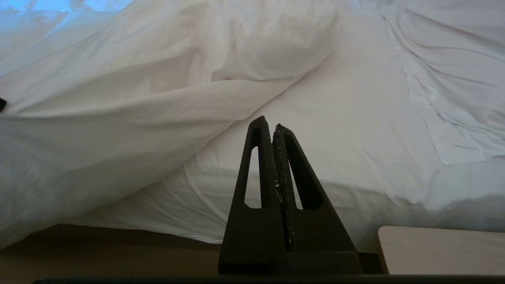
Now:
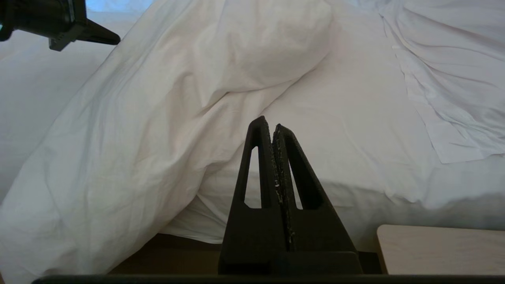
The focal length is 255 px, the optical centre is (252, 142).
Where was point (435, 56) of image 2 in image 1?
[437, 58]
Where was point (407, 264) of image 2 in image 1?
[408, 266]
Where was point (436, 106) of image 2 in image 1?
[438, 107]
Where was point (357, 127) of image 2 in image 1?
[358, 128]
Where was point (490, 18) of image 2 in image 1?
[493, 19]
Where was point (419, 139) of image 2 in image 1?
[421, 140]
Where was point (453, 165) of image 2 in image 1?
[455, 166]
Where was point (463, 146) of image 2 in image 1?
[465, 147]
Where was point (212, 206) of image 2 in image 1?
[213, 206]
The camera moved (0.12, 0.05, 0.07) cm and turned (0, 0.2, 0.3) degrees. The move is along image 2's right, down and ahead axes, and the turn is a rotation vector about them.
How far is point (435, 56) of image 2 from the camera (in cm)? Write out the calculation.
In image 1: (437, 58)
Lens distortion: small
With the camera's turn undone = (437, 58) rotated by (0, -0.2, -0.3) degrees = (435, 57)
Disparity in y = 57 - 56 = 1 px, too small to triangulate
Depth: about 60.5 cm
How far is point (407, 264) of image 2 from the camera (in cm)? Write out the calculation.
In image 1: (408, 266)
Lens distortion: small
With the camera's turn undone = (408, 266) rotated by (0, -0.2, -0.3) degrees = (407, 265)
Disparity in y = 265 - 264 = 1 px, too small to triangulate
Depth: about 37.1 cm
